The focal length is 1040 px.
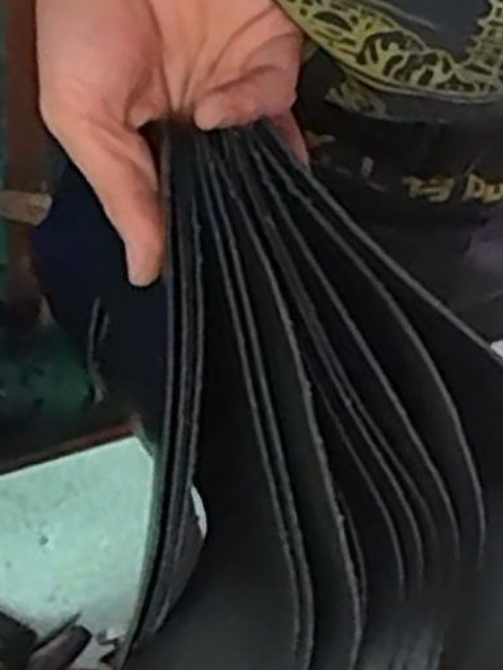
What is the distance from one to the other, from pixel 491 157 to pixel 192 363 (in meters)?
0.18

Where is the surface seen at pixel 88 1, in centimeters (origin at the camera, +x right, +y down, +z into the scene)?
(-5.2, -10.7, 33.3)

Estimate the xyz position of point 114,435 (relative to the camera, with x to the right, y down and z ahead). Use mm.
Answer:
(-72, 53, 545)

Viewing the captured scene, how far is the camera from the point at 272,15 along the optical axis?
0.34 m

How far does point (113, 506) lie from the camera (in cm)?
53.7

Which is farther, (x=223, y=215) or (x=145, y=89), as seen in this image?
(x=145, y=89)

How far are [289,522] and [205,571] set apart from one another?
69 millimetres

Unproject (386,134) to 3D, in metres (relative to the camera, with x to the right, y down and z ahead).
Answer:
(0.051, -0.077, 0.399)

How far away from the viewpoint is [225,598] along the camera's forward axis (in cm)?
36.2

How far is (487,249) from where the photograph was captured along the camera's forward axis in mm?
466

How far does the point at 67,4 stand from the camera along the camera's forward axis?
33.4 centimetres

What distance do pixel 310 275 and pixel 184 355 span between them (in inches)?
1.73

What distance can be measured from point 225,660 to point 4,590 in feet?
0.65

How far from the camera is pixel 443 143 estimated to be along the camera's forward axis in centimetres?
39.9

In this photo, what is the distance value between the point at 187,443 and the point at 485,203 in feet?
0.62

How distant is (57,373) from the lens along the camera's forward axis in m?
1.31

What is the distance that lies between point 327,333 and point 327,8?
0.11m

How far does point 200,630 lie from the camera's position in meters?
0.37

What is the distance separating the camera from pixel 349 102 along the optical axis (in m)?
0.36
